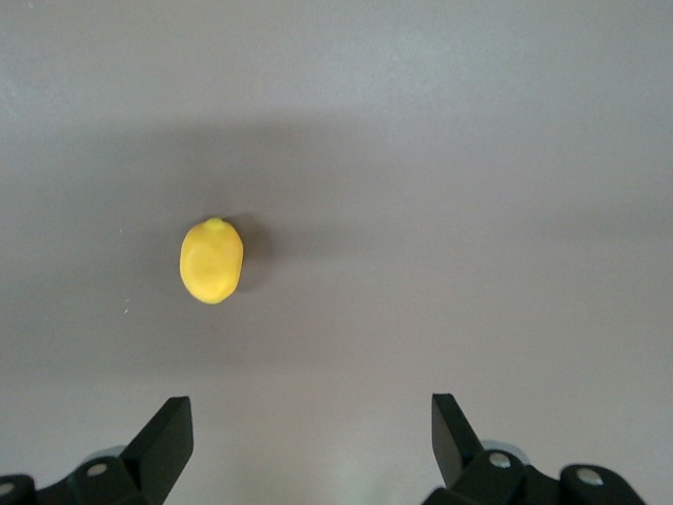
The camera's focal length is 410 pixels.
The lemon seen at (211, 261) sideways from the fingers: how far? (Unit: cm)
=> Left by 11.2cm.
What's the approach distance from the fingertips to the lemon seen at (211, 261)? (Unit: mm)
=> 243mm.
